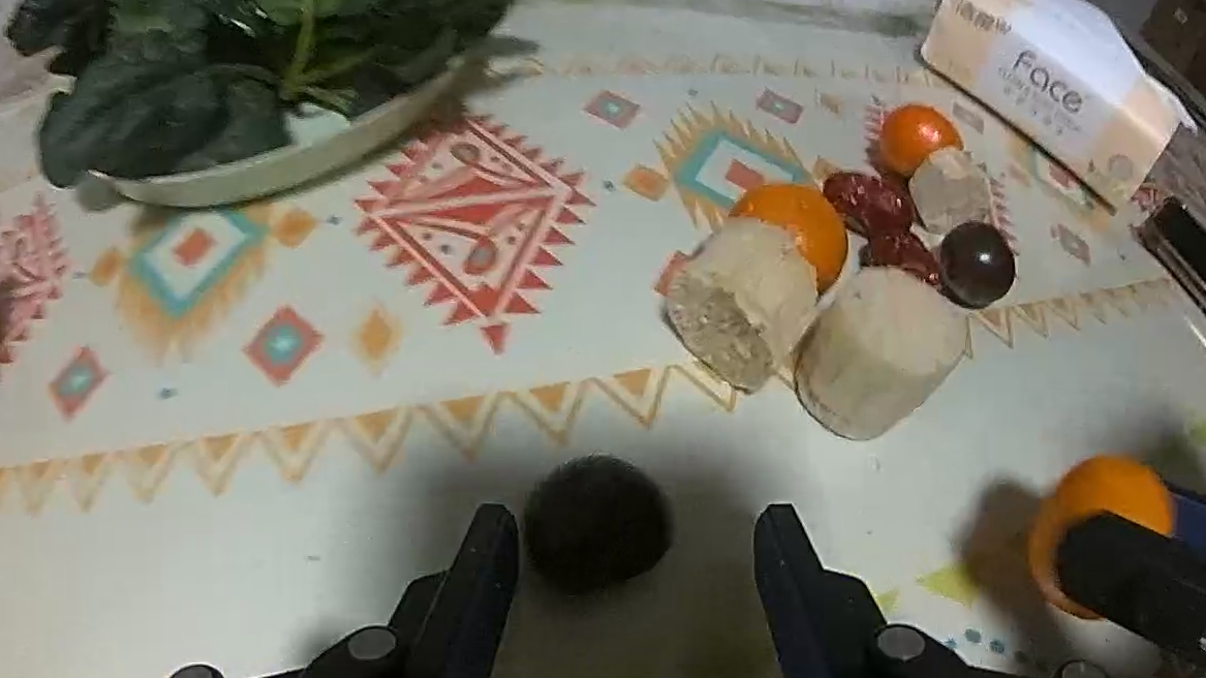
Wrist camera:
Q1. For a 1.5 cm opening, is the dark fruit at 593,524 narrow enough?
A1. no

